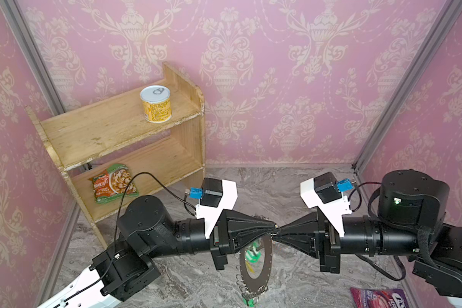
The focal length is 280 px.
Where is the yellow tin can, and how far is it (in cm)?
(156, 100), 70.1 cm
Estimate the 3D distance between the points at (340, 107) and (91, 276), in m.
1.013
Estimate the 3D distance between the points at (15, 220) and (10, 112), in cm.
31.0
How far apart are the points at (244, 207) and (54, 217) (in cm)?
70.4
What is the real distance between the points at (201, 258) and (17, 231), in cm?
56.1
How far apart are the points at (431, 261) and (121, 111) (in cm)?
73.1
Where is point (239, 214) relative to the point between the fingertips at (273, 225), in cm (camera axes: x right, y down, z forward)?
-5.4, -1.9, -0.6
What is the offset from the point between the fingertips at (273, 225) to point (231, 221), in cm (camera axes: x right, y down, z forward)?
-6.9, -0.8, -2.0
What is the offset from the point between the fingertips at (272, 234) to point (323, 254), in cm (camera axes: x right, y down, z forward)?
7.0, 2.5, -3.7
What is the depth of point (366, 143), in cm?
116.8
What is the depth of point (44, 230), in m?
0.970
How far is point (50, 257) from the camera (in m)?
1.008
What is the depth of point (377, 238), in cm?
40.1
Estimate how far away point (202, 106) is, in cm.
77.1
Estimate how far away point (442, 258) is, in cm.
35.0
